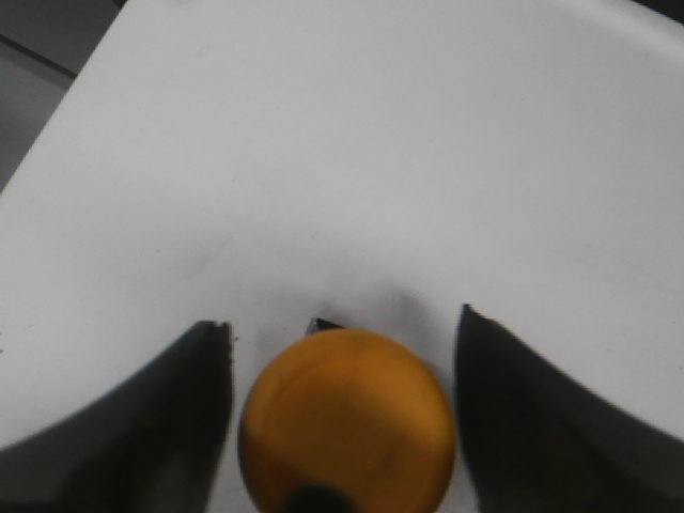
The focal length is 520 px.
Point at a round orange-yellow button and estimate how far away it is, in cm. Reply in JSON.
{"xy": [344, 419], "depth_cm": 9.1}
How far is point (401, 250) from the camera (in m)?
0.172
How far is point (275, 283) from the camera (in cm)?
16.9
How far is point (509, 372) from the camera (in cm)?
9.6
